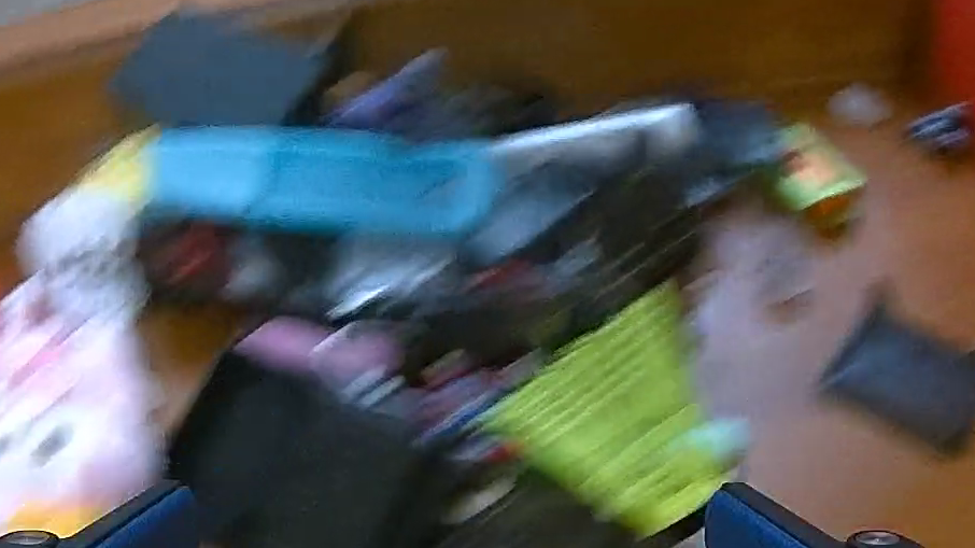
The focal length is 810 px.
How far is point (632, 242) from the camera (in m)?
0.27
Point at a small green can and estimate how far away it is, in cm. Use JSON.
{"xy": [816, 179], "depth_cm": 36.4}
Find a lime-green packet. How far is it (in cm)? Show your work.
Position in the image: (611, 422)
Edge pixels: (569, 344), (683, 518)
Apparent span = √((683 − 569)² + (518 − 344)²) = 208 px
Real span ≈ 6.2 cm
Depth = focal length × real span / apparent span = 810 × 6.2 / 208 = 24.1 cm
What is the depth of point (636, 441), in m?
0.23
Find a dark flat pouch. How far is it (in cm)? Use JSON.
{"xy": [913, 373], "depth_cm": 27.5}
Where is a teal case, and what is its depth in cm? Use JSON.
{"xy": [319, 182], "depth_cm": 30.6}
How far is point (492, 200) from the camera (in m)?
0.29
